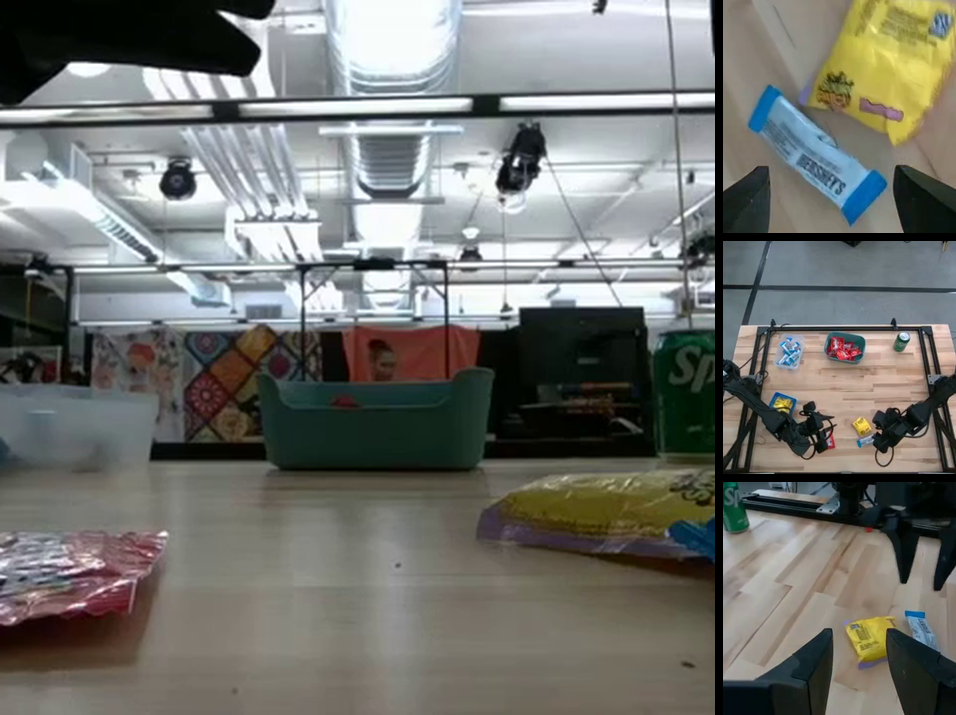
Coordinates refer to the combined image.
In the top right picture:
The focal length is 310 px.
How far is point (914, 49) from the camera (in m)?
0.145
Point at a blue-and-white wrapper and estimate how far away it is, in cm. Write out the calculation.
Location: (815, 154)
Endpoints: (759, 101), (870, 204)
Apparent size = √((870 - 759)² + (204 - 101)²) = 151 px
Physical size ≈ 9.1 cm
Depth = focal length × physical size / apparent size = 310 × 9.1 / 151 = 18.7 cm
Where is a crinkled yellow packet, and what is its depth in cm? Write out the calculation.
Location: (894, 73)
Endpoints: (838, 34), (942, 83)
Apparent size = √((942 - 838)² + (83 - 34)²) = 115 px
Physical size ≈ 5.8 cm
Depth = focal length × physical size / apparent size = 310 × 5.8 / 115 = 15.6 cm
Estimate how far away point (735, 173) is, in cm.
20.9
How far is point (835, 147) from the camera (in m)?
0.169
